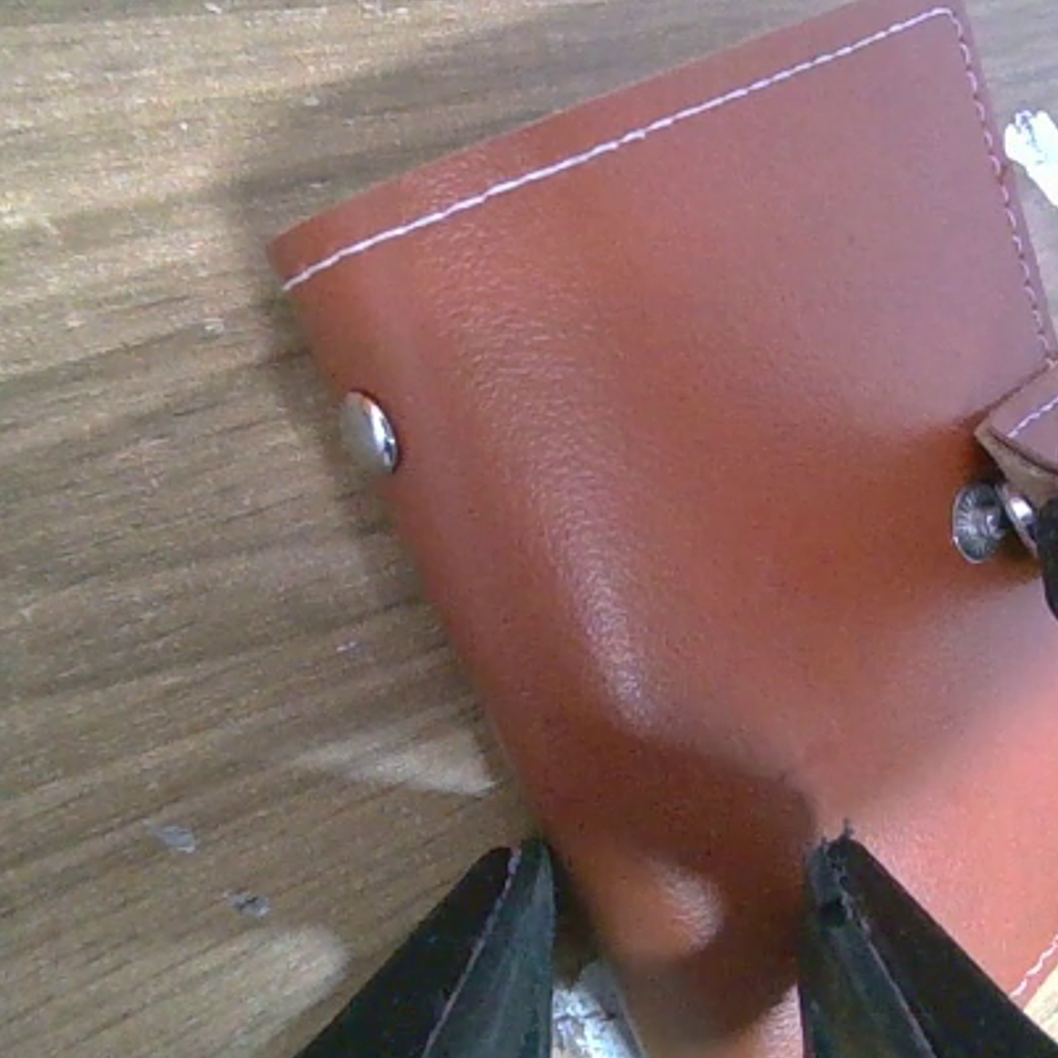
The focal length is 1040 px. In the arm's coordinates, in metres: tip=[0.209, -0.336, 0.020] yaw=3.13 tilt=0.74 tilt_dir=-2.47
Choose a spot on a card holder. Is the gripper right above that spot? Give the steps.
Card holder: at (696, 503)
Where the gripper would land: (672, 910)
Gap right in the image ≈ -0.001 m
Gap up in the image ≈ 0.037 m
Image right, in the arm's axes = (cos(yaw), sin(yaw)) = (cos(3.13), sin(3.13)) = (-1.000, 0.012)
Image up, in the arm's axes = (-sin(yaw), cos(yaw)) = (-0.012, -1.000)
Move = gap right * image right + gap up * image up = -0.001 * (-1.000, 0.012) + 0.037 * (-0.012, -1.000) = (0.001, -0.037) m
Target = tip + move = (0.209, -0.336) + (0.001, -0.037) = (0.210, -0.373) m
Length of the move = sqrt(0.001^2 + (-0.037)^2) = 0.037 m
Lined up (within 0.02 m)? 0.037 >= 0.02, so no
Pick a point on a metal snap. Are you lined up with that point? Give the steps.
Metal snap: at (369, 430)
Where the gripper would land: (672, 910)
Gap right in the image ≈ -0.028 m
Gap up in the image ≈ 0.043 m
Image right, in the arm's axes = (cos(yaw), sin(yaw)) = (cos(3.13), sin(3.13)) = (-1.000, 0.012)
Image up, in the arm's axes = (-sin(yaw), cos(yaw)) = (-0.012, -1.000)
Move = gap right * image right + gap up * image up = -0.028 * (-1.000, 0.012) + 0.043 * (-0.012, -1.000) = (0.027, -0.043) m
Target = tip + move = (0.209, -0.336) + (0.027, -0.043) = (0.236, -0.379) m
Length of the move = sqrt(0.027^2 + (-0.043)^2) = 0.051 m
Lined up (within 0.02 m)? 0.051 >= 0.02, so no
